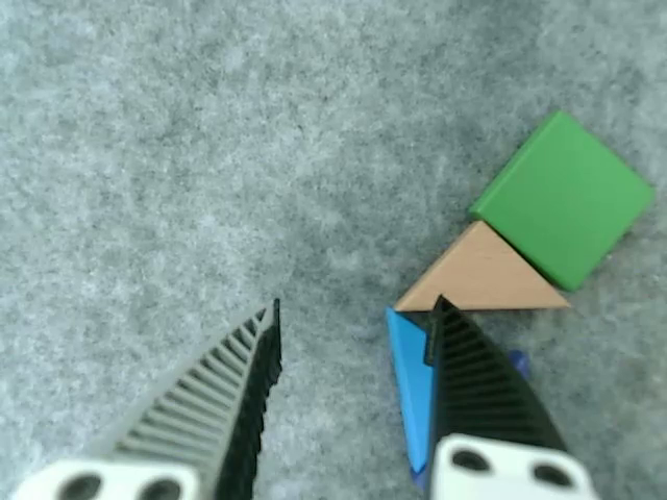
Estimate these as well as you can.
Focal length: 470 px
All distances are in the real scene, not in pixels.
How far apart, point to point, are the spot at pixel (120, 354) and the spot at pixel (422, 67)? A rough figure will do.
121 millimeters
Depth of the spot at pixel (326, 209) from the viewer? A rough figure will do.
136 millimeters
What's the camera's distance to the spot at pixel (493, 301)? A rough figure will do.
129 millimeters
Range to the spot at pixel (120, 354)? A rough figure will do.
140 millimeters
